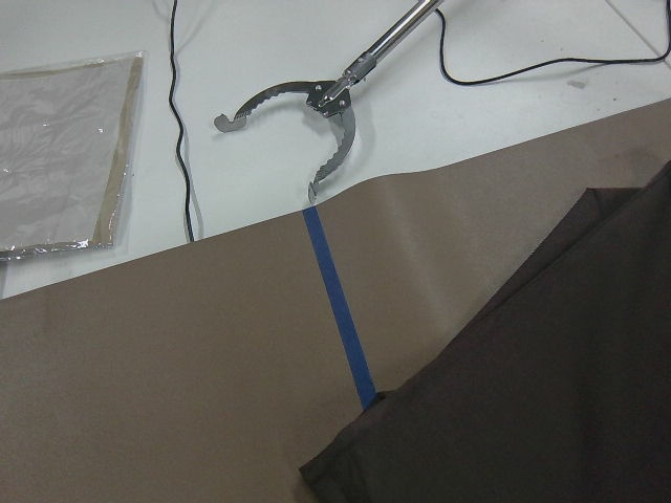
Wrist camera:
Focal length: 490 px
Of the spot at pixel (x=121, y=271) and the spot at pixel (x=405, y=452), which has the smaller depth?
It's the spot at pixel (x=405, y=452).
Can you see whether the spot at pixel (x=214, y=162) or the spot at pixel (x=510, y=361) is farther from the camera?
The spot at pixel (x=214, y=162).
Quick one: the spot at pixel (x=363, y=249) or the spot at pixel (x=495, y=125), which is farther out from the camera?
The spot at pixel (x=495, y=125) lies farther out.
